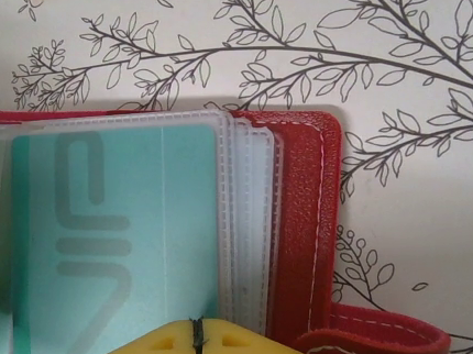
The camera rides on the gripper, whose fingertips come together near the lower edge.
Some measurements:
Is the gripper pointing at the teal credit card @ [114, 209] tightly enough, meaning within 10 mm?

no

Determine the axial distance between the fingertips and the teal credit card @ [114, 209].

0.019 m

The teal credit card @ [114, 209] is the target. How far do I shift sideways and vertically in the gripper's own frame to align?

0.019 m left, 0.023 m up

